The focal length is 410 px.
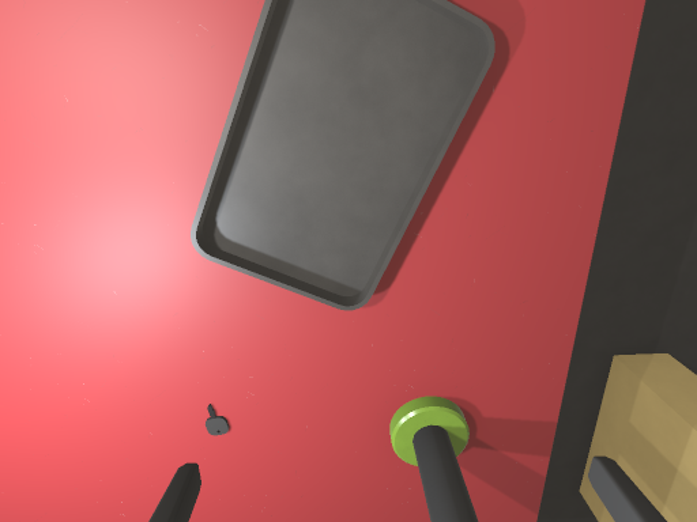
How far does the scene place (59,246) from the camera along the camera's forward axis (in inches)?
15.55

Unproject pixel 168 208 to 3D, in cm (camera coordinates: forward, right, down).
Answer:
(38.5, -16.8, -4.9)

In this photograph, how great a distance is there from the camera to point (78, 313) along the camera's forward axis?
0.42 m

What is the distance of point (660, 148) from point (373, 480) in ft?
3.64

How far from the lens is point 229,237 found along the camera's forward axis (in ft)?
1.29

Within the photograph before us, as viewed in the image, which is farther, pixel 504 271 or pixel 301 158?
pixel 504 271

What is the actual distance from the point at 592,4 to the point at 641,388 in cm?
120.6

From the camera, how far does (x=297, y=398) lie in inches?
18.53

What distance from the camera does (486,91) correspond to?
0.36 metres

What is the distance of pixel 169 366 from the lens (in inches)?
17.66

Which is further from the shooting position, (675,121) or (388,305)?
(675,121)

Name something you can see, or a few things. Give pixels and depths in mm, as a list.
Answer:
- tray [336, 139]: 365 mm
- key [215, 423]: 474 mm

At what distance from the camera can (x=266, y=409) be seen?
0.47 metres

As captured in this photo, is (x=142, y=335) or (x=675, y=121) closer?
(x=142, y=335)

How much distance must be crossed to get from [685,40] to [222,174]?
1.18 m

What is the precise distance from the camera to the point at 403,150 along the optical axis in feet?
1.22

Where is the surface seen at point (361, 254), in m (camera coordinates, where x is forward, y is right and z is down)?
(0.406, 0.013, -0.006)

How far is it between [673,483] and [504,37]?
1284 mm
